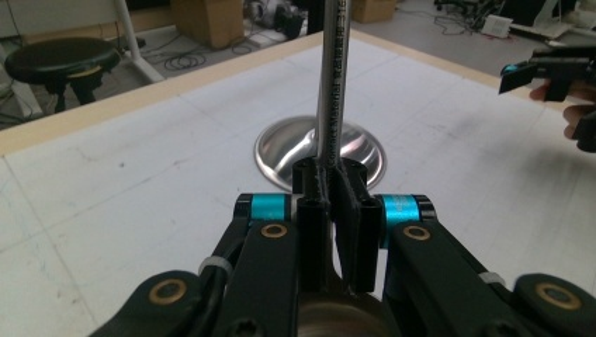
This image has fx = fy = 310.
Q1. Tell me how far into the scene point (442, 187) sits, measured from the camera. Give it in centimeters. No need to be exact. Spell it out.
A1. Thirty-two centimetres

Q2. I want to know how far point (359, 129) is from the camera. Give it in centimeters. No need to be exact. Spell it out.
A2. Thirty-eight centimetres

Q3. Of point (360, 184) and point (273, 121), which is a longer way from the camera?
A3. Point (273, 121)

